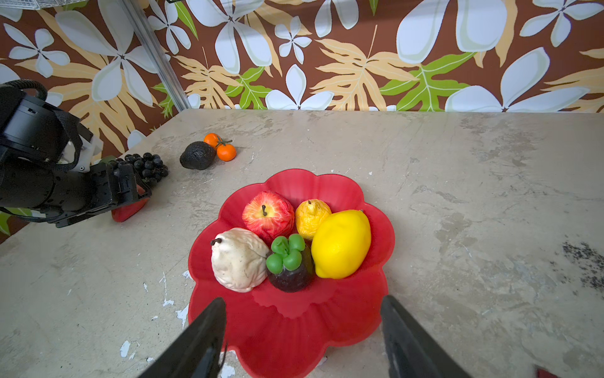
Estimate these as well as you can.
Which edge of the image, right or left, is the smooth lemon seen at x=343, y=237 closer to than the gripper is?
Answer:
Right.
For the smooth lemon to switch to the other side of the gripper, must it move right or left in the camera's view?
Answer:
Left.
